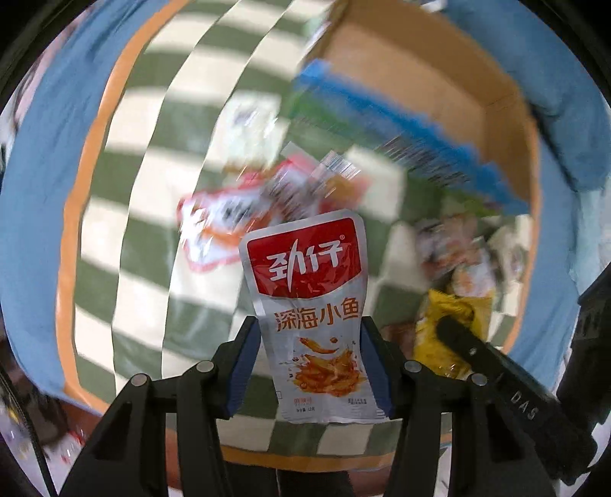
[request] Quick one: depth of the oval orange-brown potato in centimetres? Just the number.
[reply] not in frame
[request] Find the silver fish-snack packet. Give the pixel, then the depth in centimetres.
[reply] column 309, row 306, 12.1 cm
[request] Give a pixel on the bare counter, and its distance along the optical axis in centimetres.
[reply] bare counter not found
